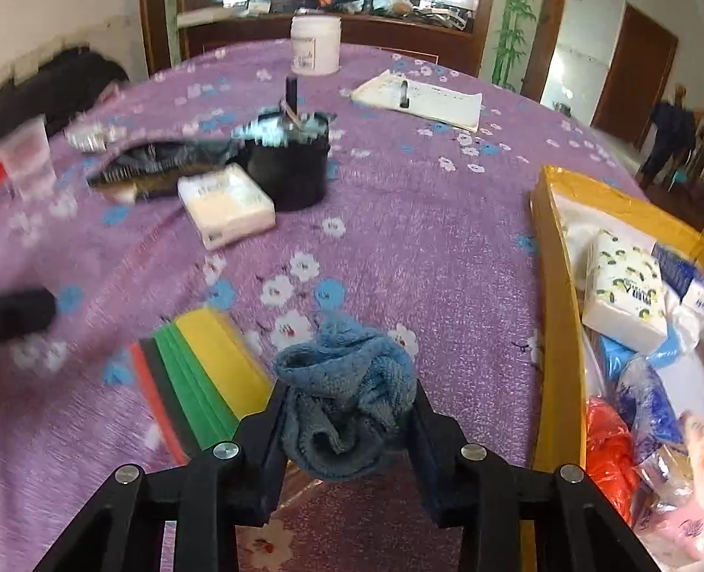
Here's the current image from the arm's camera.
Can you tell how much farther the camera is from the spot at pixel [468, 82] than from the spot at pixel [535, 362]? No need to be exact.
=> 15 in.
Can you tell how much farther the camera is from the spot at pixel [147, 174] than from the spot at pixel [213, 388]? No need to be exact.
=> 4 in.
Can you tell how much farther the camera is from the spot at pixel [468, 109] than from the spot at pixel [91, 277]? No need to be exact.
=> 10 in.
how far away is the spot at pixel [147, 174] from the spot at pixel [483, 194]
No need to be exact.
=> 11 in.
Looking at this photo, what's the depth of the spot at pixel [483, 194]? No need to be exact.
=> 11 in.
